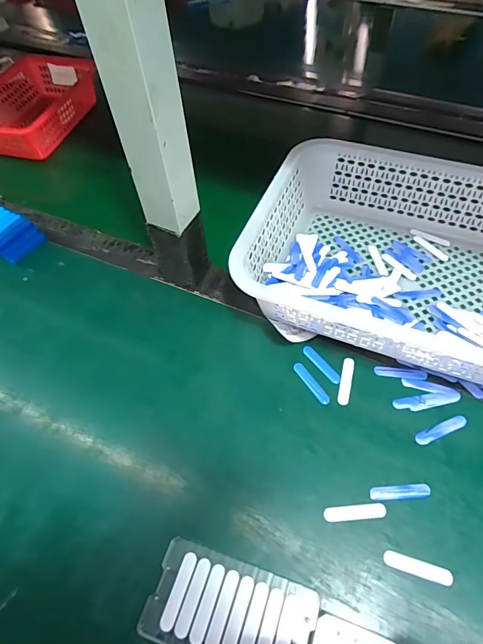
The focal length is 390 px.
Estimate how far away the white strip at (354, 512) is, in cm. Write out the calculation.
Edges: (323, 516), (386, 509)
Physical size ~ 5.3 cm
Size in pixels = sqrt((386 - 323)**2 + (516 - 509)**2) = 63 px
Distance = focal length * physical size / size in pixels = 390 * 5.3 / 63 = 32.8 cm
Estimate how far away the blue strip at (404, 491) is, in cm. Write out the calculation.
Edges: (369, 495), (431, 490)
Physical size ~ 5.3 cm
Size in pixels = sqrt((431 - 369)**2 + (495 - 490)**2) = 62 px
Distance = focal length * physical size / size in pixels = 390 * 5.3 / 62 = 33.3 cm
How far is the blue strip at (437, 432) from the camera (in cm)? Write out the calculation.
Edges: (415, 442), (466, 418)
Physical size ~ 5.2 cm
Size in pixels = sqrt((466 - 415)**2 + (442 - 418)**2) = 56 px
Distance = focal length * physical size / size in pixels = 390 * 5.2 / 56 = 36.2 cm
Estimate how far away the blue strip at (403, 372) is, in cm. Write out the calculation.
Edges: (373, 370), (427, 376)
Physical size ~ 5.5 cm
Size in pixels = sqrt((427 - 373)**2 + (376 - 370)**2) = 54 px
Distance = focal length * physical size / size in pixels = 390 * 5.5 / 54 = 39.7 cm
